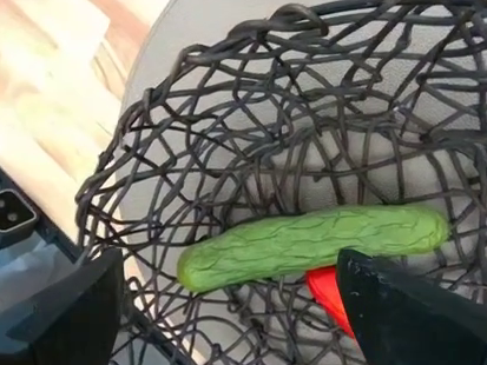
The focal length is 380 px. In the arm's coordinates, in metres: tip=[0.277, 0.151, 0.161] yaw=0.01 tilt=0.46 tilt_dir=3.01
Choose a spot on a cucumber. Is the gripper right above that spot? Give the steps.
Cucumber: at (311, 247)
Where the gripper would land: (327, 161)
Error right in the image: about 0.003 m
Error up in the image: about -0.044 m
Image right, in the arm's axes = (cos(yaw), sin(yaw)) = (cos(0.01), sin(0.01)) = (1.000, 0.010)
Image up, in the arm's axes = (-sin(yaw), cos(yaw)) = (-0.010, 1.000)
Move = error right * image right + error up * image up = 0.003 * (1.000, 0.010) + (-0.044) * (-0.010, 1.000) = (0.003, -0.044) m
New position = tip + move = (0.277, 0.151) + (0.003, -0.044) = (0.280, 0.107) m
Distance to move = sqrt(0.003^2 + (-0.044)^2) = 0.044 m
Lined up (within 0.02 m)? 0.044 >= 0.02, so no
